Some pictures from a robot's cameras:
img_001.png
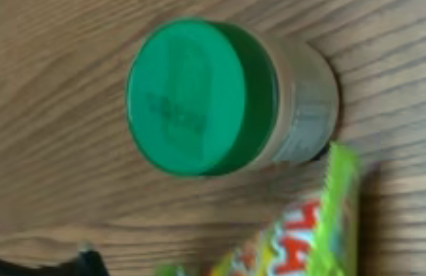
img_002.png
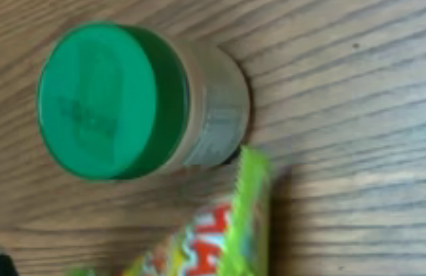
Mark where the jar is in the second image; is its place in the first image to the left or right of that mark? right
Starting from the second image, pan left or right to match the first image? left
